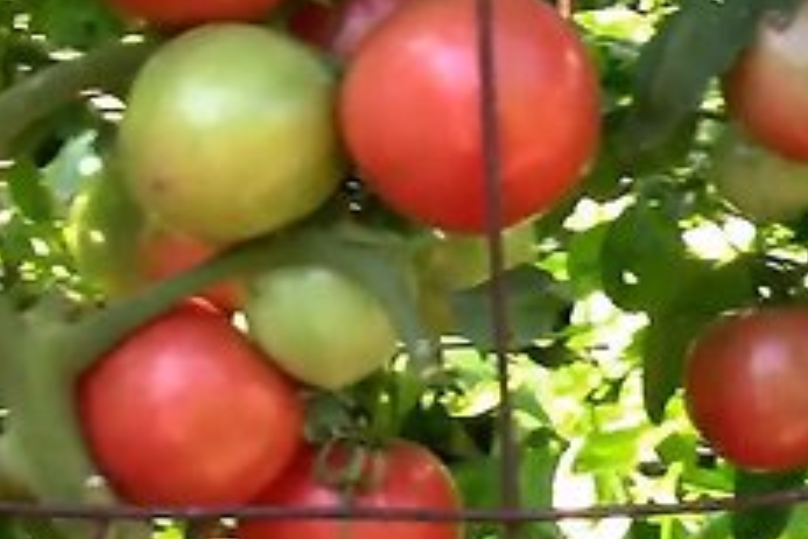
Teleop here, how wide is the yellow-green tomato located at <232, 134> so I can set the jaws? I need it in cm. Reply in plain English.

Around 6.7cm, I'd say.

